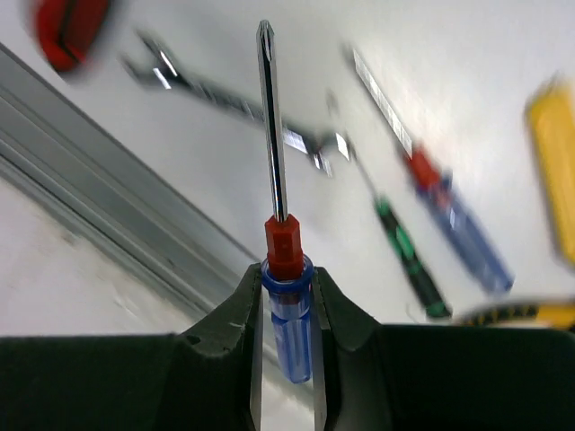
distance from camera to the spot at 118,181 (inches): 10
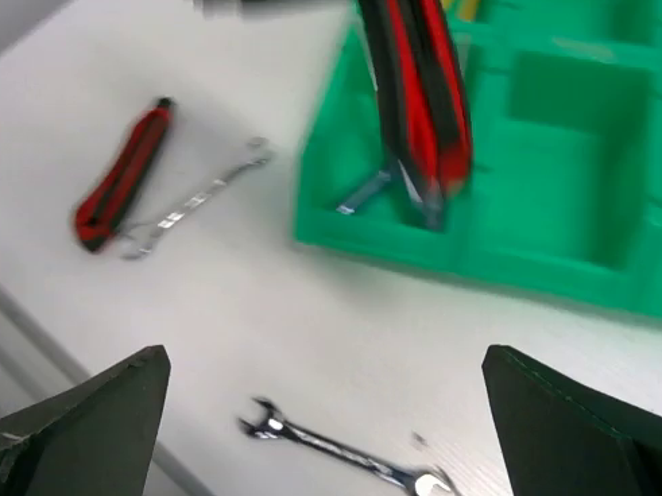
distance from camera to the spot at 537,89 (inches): 17
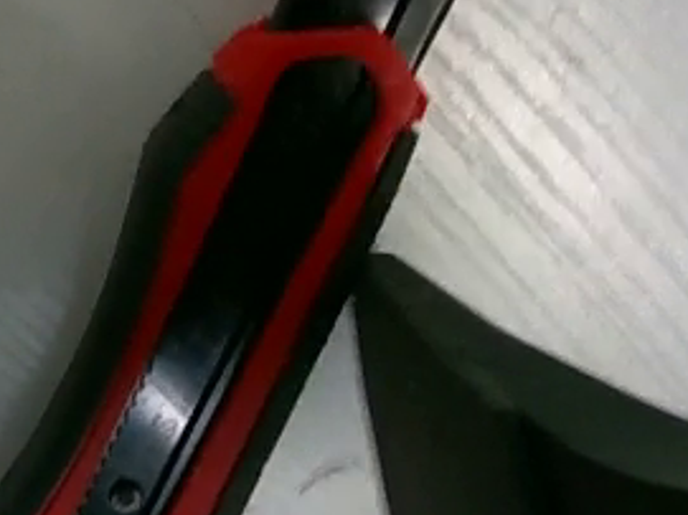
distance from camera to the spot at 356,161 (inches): 5
